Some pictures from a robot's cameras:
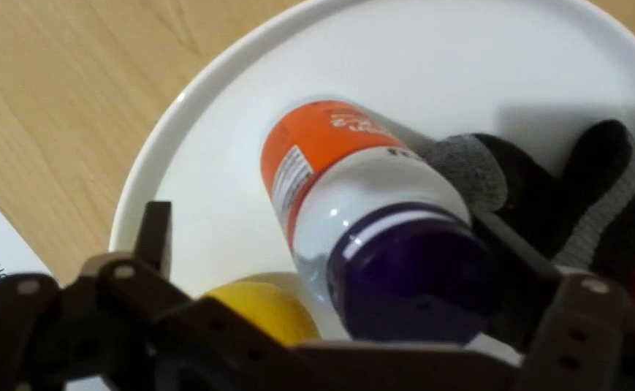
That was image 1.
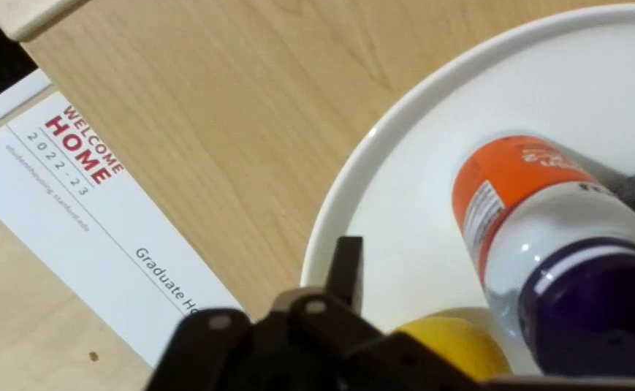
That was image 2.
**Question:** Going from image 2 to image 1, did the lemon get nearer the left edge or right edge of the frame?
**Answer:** left edge

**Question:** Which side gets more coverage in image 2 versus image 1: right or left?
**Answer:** left

